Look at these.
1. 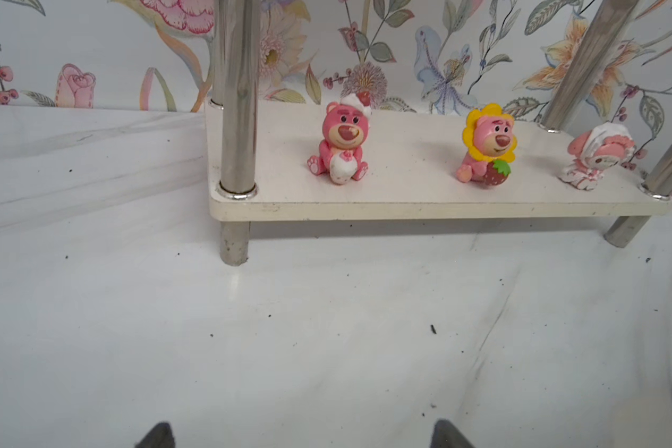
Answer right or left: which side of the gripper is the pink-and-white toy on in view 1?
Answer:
Right
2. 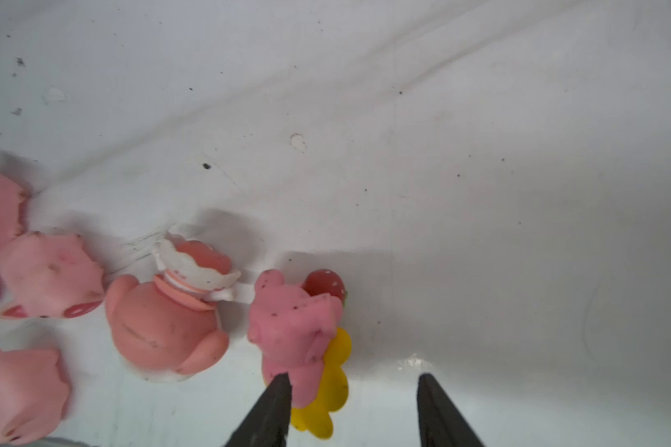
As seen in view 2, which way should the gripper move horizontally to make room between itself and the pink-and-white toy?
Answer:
Right
